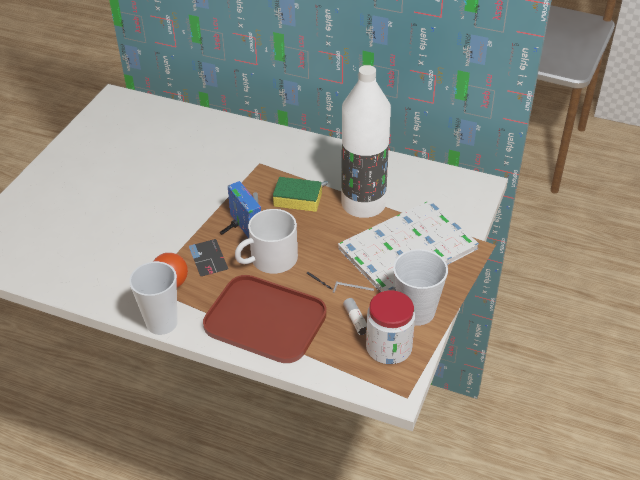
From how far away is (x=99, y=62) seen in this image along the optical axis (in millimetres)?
3717

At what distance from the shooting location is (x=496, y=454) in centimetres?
237.1

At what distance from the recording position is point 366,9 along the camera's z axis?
70.98 inches

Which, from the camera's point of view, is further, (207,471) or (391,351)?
(207,471)

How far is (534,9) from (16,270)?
107.1 centimetres

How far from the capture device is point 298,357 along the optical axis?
59.58 inches

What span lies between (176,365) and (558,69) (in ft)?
4.851

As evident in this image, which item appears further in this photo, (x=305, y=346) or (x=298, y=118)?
(x=298, y=118)

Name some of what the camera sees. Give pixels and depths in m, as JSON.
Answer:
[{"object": "sponge", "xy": [297, 194], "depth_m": 1.769}, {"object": "cup", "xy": [159, 304], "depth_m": 1.497}]

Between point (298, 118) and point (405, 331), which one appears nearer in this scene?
point (405, 331)

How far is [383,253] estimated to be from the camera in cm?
167.6

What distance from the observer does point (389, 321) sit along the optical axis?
1.436 m

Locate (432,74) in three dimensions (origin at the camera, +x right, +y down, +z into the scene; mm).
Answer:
(229, -337, 1846)

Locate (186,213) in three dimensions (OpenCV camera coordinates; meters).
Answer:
(-0.263, -0.052, 1.783)

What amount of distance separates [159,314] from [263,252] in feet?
0.740

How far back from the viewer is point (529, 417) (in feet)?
8.043

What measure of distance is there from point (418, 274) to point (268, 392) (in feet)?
3.480

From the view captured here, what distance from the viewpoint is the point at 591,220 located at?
3004 mm
